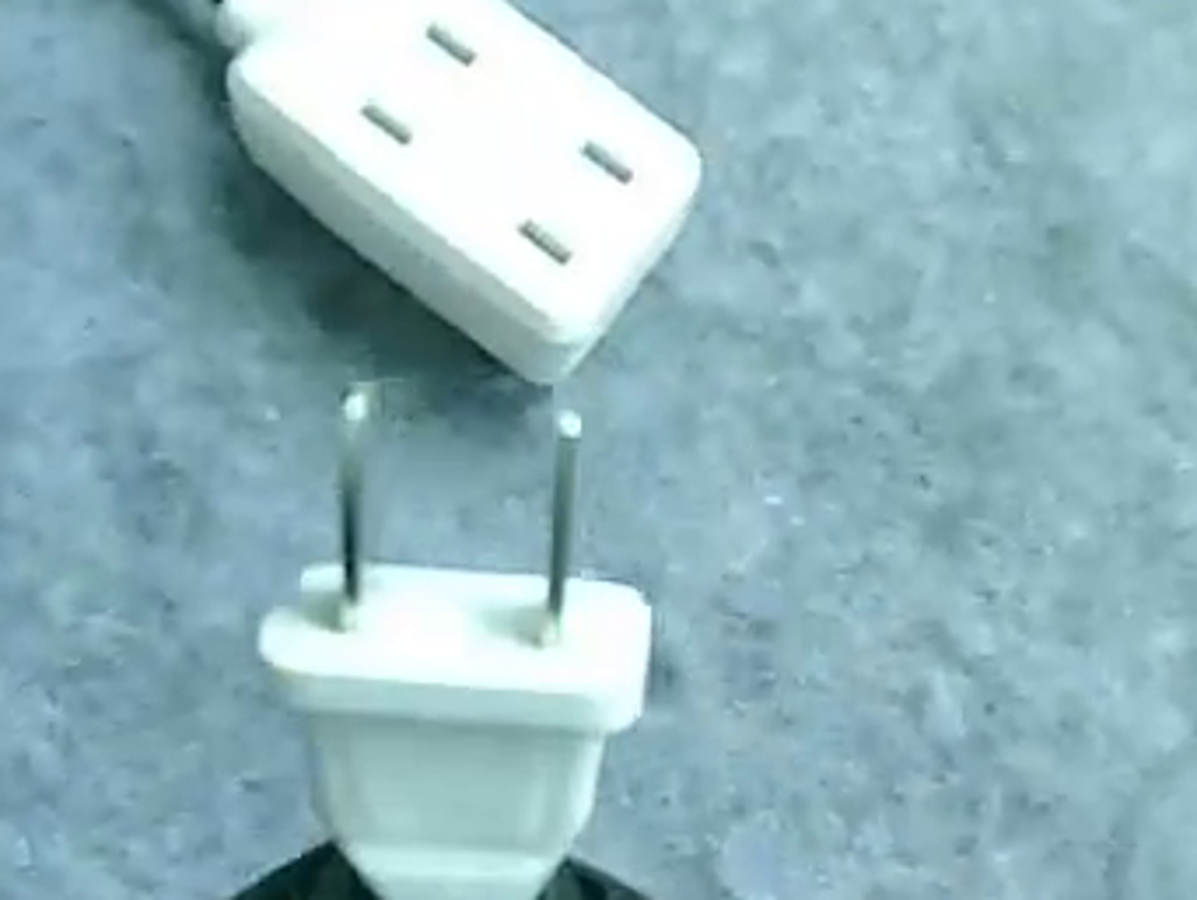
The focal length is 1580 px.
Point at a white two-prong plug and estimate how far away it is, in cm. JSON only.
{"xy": [460, 684], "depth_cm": 11.0}
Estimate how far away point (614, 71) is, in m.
0.196
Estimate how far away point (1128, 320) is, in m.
0.199
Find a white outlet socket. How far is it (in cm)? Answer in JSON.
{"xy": [460, 148], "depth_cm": 17.3}
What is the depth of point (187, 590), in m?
0.181
